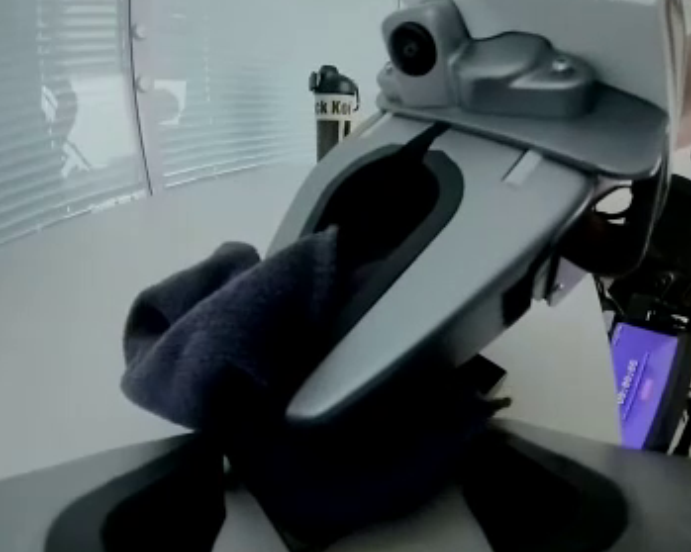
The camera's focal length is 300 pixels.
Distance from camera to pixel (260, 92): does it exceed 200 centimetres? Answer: No
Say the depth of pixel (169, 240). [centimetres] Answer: Looks like 29.6 centimetres.
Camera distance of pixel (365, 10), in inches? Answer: Roughly 34.6 inches from the viewpoint.
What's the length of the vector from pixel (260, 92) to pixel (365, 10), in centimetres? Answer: Roughly 62.2 centimetres in a straight line.
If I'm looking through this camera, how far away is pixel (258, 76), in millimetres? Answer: 632 millimetres or so.
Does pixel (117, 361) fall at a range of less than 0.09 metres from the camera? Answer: No
